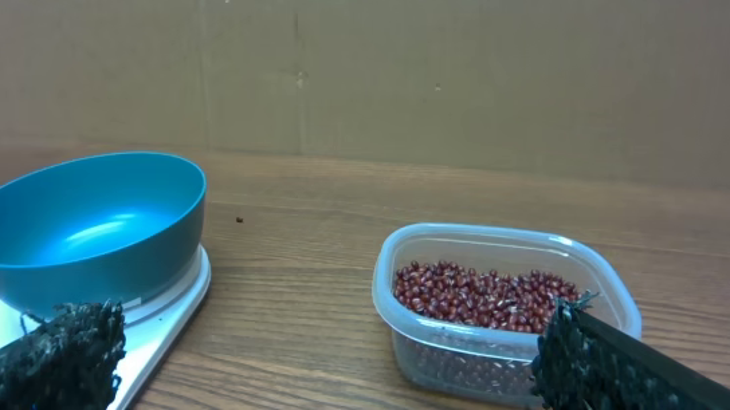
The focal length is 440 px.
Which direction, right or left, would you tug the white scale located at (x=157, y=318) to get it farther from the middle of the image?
left

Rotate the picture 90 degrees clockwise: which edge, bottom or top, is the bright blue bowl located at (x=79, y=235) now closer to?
top

